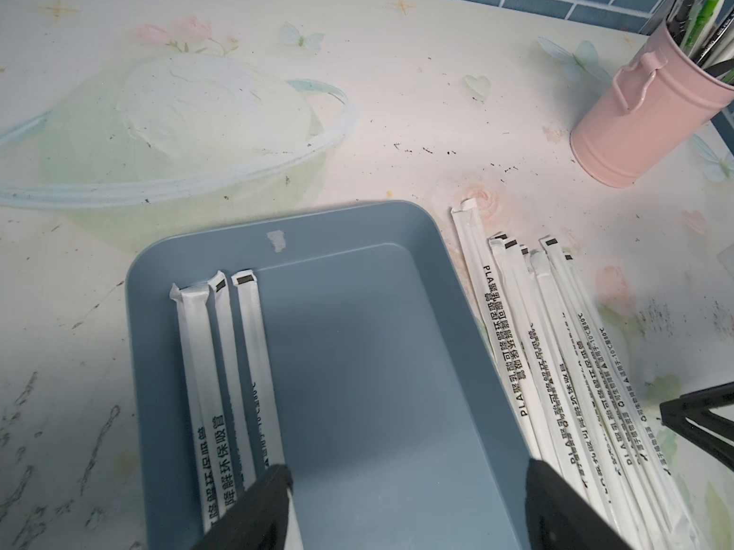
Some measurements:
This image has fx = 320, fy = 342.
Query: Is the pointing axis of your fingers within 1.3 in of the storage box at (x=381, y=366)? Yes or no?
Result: no
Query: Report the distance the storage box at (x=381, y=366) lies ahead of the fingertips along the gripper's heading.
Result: ~109 mm
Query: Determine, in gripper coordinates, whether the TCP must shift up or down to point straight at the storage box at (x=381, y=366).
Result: down
